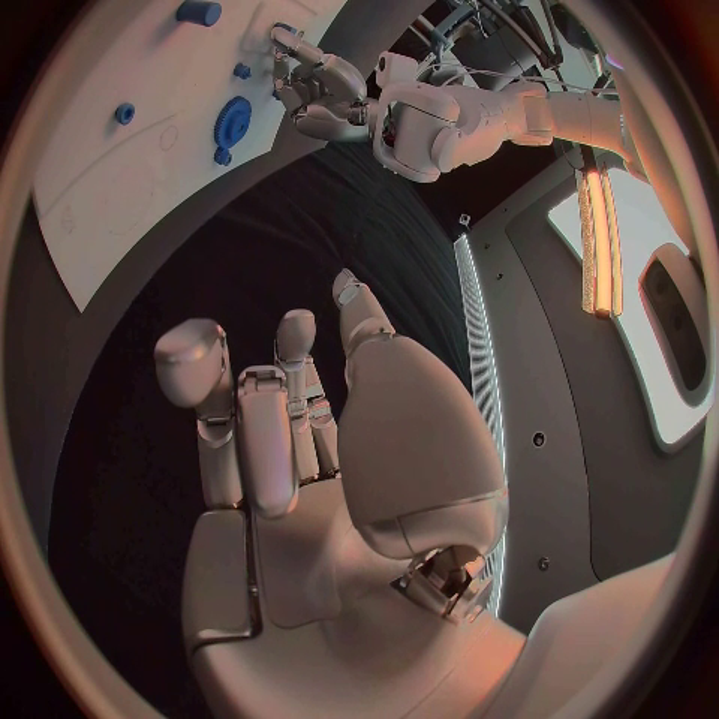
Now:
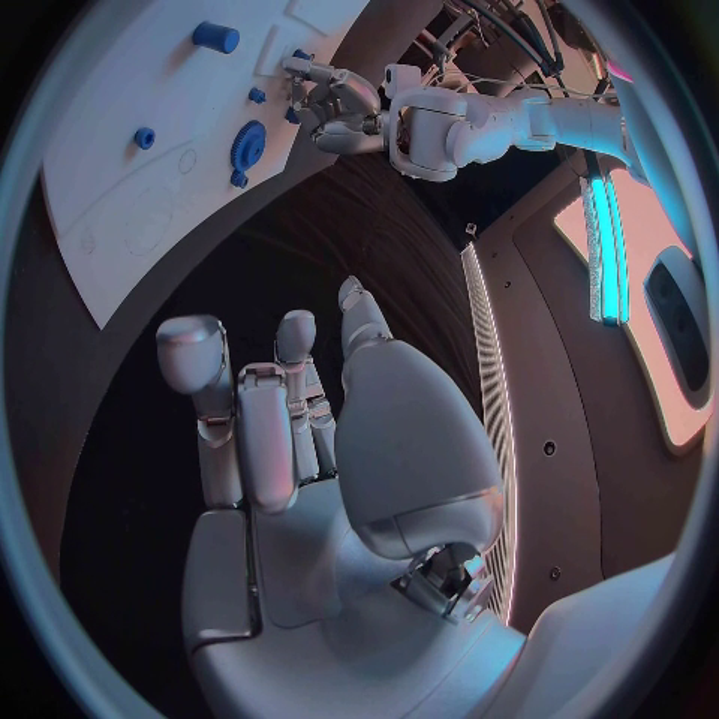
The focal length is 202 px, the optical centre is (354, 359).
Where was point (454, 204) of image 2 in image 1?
[448, 194]
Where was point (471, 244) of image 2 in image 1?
[463, 235]
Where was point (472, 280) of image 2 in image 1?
[464, 272]
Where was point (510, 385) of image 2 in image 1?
[500, 373]
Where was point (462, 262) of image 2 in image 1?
[454, 253]
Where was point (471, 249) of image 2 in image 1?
[463, 240]
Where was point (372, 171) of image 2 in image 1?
[363, 157]
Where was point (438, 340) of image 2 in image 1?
[428, 329]
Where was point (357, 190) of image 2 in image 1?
[349, 177]
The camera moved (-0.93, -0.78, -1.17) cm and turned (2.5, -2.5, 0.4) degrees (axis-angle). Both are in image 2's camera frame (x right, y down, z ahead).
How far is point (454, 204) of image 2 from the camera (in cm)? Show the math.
Same point in image 1: (448, 194)
Lens distortion: too large to triangulate
Depth by eye ≈ 226.9 cm
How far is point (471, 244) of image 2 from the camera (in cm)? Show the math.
Same point in image 1: (463, 235)
Lens distortion: too large to triangulate
Depth by eye ≈ 248.2 cm
